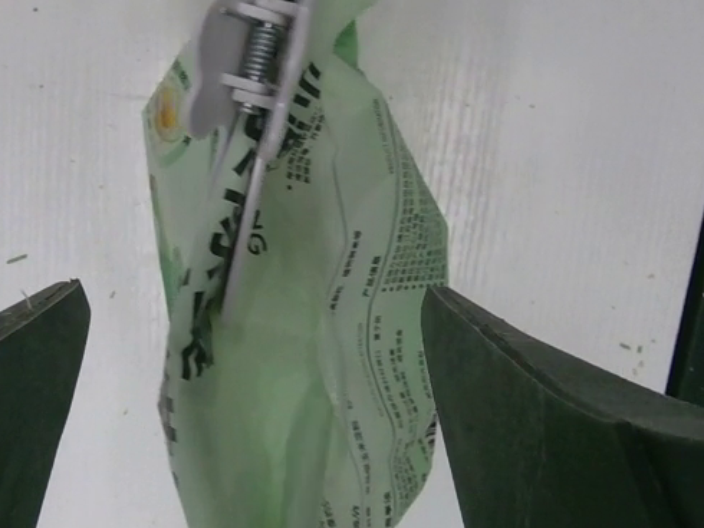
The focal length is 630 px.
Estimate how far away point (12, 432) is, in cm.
10.9
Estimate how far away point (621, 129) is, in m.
0.304
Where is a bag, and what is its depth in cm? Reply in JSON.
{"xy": [299, 411], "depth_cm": 19.9}
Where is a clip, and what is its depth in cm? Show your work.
Position in the image: (252, 45)
Edge pixels: (195, 69), (292, 96)
Apparent size = sqrt((292 - 195)^2 + (96 - 69)^2) = 101 px
Real size ≈ 2.3 cm
Distance = focal length * real size / apparent size = 630 * 2.3 / 101 = 14.3 cm
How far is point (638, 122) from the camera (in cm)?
30.4
